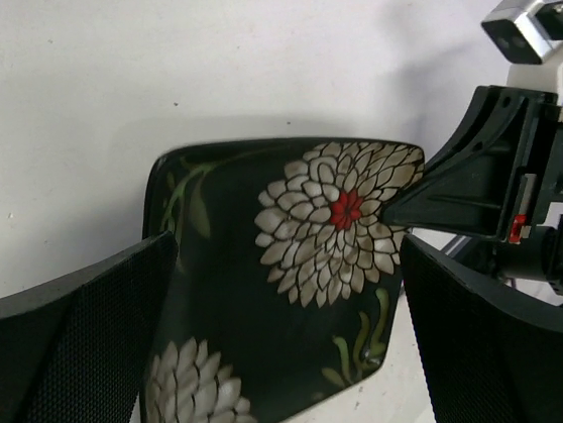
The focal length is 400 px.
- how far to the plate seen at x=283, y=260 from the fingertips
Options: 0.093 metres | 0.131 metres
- 0.093 metres
